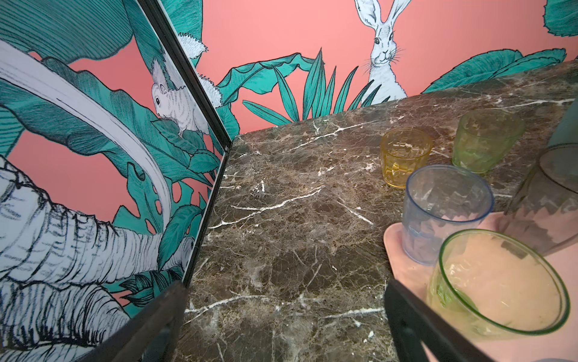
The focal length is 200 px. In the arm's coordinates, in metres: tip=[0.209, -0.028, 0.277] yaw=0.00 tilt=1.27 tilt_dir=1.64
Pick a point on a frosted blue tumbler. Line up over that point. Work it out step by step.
Frosted blue tumbler: pixel (452, 202)
Where the gripper would land: (328, 360)
Error right in the image ≈ 0.200 m
Error up in the image ≈ 0.137 m
Image right, in the arm's axes = (cos(yaw), sin(yaw)) = (cos(0.00), sin(0.00)) = (1.000, 0.000)
Image up, in the arm's axes = (-sin(yaw), cos(yaw)) = (0.000, 1.000)
Move = error right × image right + error up × image up = 0.200 × (1.000, 0.000) + 0.137 × (0.000, 1.000) = (0.200, 0.137) m
New position = tip + move = (0.209, -0.028) + (0.200, 0.137) = (0.409, 0.109) m
Length of the move = √(0.200² + 0.137²) = 0.242 m
Already lined up (within 0.02 m)? 0.242 ≥ 0.02, so no
